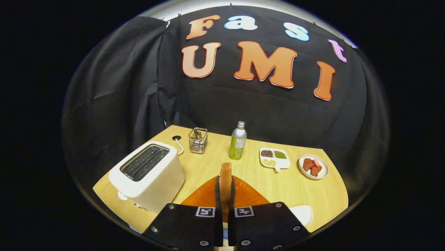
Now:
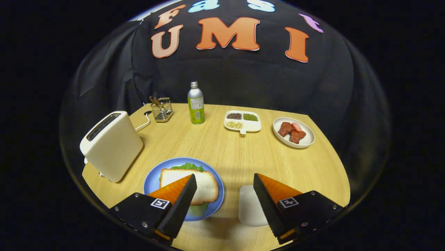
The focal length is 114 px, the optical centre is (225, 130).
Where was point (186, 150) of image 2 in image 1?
hidden
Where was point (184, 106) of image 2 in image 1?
[216, 138]
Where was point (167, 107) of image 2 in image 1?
[203, 139]
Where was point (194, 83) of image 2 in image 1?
[240, 123]
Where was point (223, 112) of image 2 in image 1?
[255, 148]
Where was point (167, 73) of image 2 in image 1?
[196, 96]
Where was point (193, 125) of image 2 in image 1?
[231, 160]
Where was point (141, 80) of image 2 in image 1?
[165, 96]
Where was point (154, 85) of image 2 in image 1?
[178, 105]
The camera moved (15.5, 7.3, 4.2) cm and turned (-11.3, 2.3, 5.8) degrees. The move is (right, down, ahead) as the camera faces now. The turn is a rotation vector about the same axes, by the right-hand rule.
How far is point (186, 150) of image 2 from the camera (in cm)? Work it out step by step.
Same point in image 1: hidden, so can't triangulate
Depth by eye ≈ 35.1 cm
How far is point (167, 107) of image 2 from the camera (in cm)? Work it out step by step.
Same point in image 1: (203, 139)
Lens distortion: too large to triangulate
Depth by eye ≈ 52.2 cm
